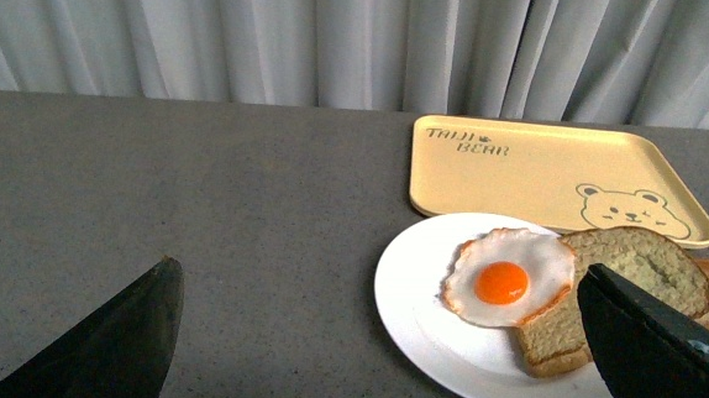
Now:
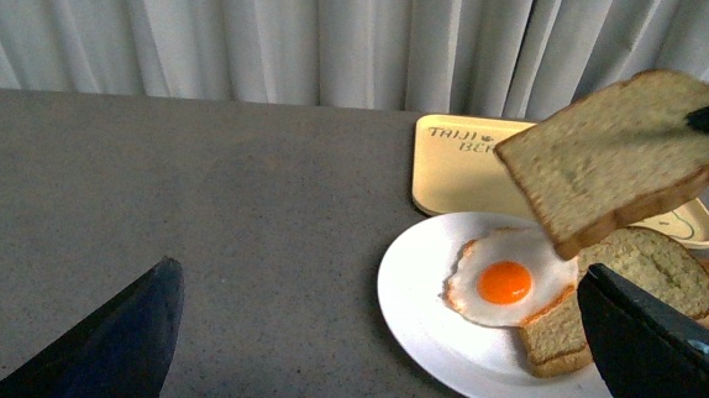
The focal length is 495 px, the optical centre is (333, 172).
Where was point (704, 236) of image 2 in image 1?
[701, 236]
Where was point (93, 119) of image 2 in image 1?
[91, 120]
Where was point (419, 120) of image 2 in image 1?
[417, 121]
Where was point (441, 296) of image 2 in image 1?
[438, 296]
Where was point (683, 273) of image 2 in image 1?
[679, 273]
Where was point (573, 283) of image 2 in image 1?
[570, 283]
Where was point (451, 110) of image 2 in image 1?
[449, 111]
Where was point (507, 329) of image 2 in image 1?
[503, 329]
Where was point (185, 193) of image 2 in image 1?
[183, 194]
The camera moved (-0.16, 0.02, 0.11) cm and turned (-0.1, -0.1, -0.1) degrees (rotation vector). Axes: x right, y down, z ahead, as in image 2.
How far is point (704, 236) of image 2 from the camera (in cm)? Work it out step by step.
Match in image 1: (701, 236)
Lens distortion: small
Without the rotation = (701, 236) rotated by (0.1, 0.1, 0.1) degrees = (702, 236)
Shift in x = 702 − 704 = -2 px, too small to triangulate
Depth by eye ≈ 48.4 cm
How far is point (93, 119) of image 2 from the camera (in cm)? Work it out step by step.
Match in image 1: (91, 120)
Lens distortion: small
Without the rotation = (91, 120) rotated by (0.1, 0.1, 0.1) degrees = (92, 119)
Shift in x = 92 − 93 = -1 px, too small to triangulate
Depth by eye ≈ 69.6 cm
